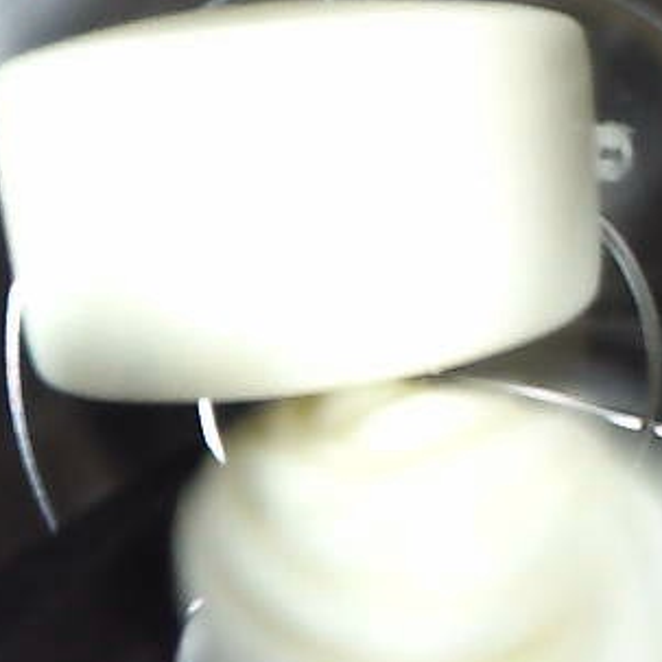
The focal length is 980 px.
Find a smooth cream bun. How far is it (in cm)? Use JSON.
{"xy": [289, 199], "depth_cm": 8.4}
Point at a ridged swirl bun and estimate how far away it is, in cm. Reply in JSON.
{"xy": [451, 593], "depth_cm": 9.9}
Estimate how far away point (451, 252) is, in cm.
8.7
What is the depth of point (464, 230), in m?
0.087
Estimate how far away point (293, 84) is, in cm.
8.3
